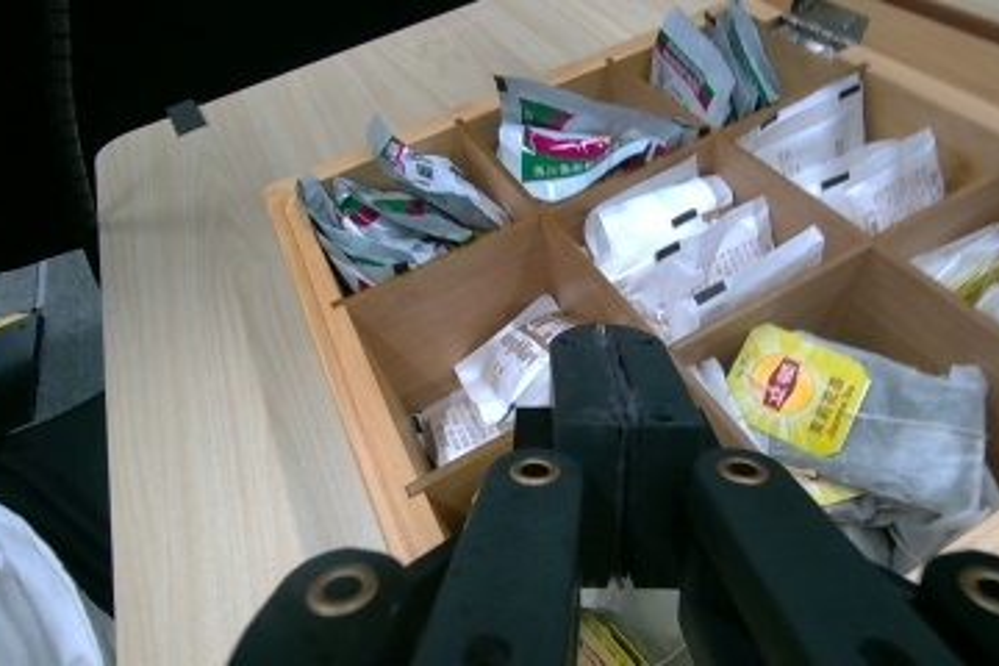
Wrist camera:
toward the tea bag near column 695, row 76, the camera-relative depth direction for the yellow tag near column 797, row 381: farther
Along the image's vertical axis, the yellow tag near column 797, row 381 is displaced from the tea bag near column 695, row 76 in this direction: down.
